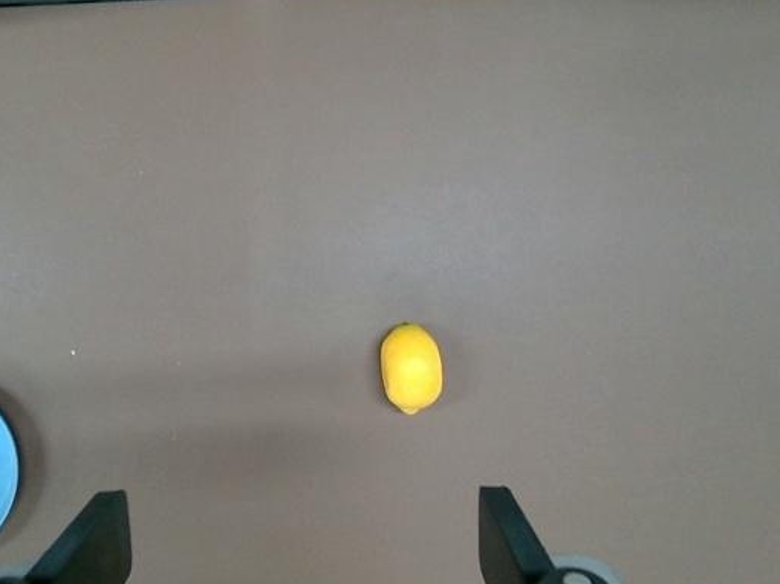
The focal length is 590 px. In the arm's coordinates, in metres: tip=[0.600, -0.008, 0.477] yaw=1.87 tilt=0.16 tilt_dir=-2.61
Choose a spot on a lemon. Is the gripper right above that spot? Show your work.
Lemon: at (409, 350)
Going straight down, the gripper lands at: (346, 355)
Offset right in the image ≈ 0.062 m
Offset up in the image ≈ 0.009 m
Image right, in the arm's axes = (cos(yaw), sin(yaw)) = (cos(1.87), sin(1.87)) = (-0.295, 0.956)
Image up, in the arm's axes = (-sin(yaw), cos(yaw)) = (-0.956, -0.295)
Move = offset right × image right + offset up × image up = 0.062 × (-0.295, 0.956) + 0.009 × (-0.956, -0.295) = (-0.027, 0.057) m
Target = tip + move = (0.600, -0.008) + (-0.027, 0.057) = (0.573, 0.049) m
Length of the move = √((-0.027)² + 0.057²) = 0.063 m
Lined up (within 0.02 m)? 0.063 ≥ 0.02, so no
